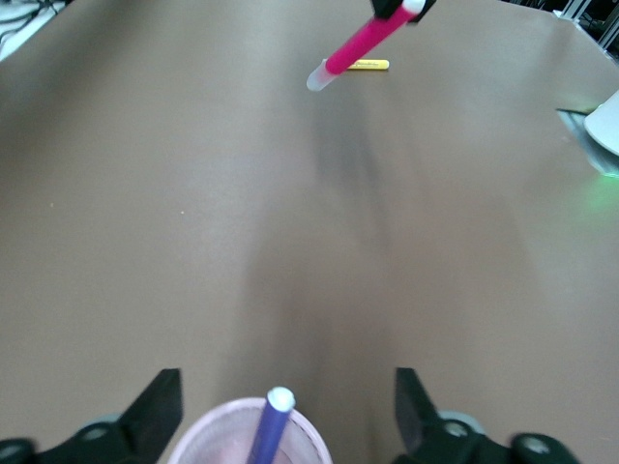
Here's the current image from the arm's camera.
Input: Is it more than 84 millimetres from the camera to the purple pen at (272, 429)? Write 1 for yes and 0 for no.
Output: 1
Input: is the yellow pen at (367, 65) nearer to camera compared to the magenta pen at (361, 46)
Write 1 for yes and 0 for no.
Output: 0
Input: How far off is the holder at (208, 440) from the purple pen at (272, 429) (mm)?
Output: 73 millimetres
